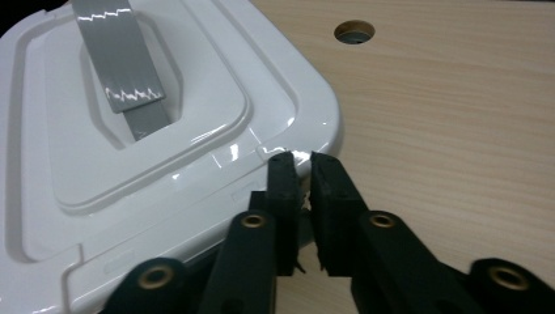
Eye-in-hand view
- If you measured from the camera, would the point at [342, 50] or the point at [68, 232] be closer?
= point at [68, 232]
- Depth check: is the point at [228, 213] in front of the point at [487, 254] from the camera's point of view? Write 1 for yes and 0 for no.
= 1
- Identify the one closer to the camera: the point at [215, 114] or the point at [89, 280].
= point at [89, 280]
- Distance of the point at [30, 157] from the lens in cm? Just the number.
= 18.2
